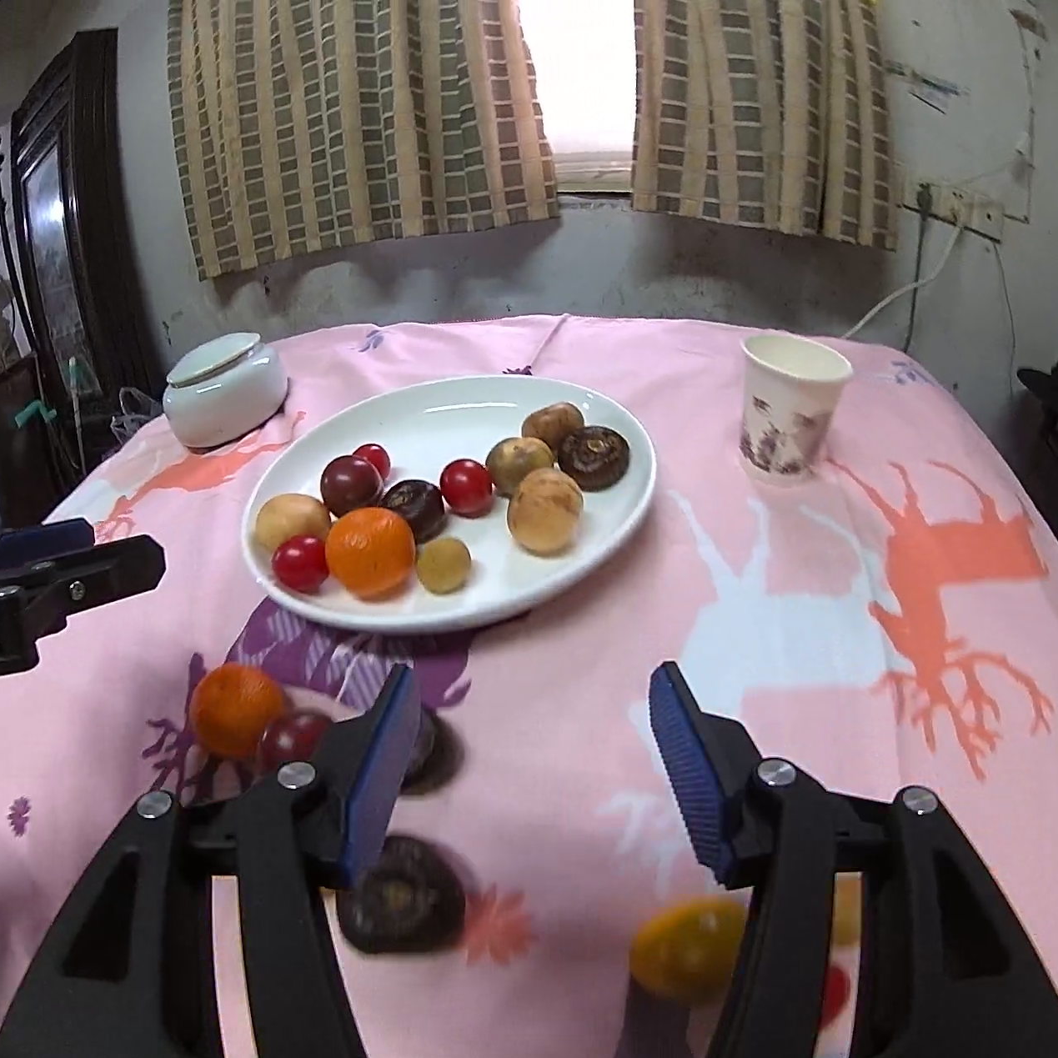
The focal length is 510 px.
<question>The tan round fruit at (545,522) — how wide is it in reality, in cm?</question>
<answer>3.8 cm</answer>
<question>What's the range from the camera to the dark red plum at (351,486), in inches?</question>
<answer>11.2 in</answer>
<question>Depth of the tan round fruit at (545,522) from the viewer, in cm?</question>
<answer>26.0 cm</answer>
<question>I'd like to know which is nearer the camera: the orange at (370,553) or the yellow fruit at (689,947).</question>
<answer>the yellow fruit</answer>
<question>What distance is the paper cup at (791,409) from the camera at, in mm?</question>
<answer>265 mm</answer>
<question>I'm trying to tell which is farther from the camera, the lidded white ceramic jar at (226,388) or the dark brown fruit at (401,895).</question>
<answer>the lidded white ceramic jar</answer>
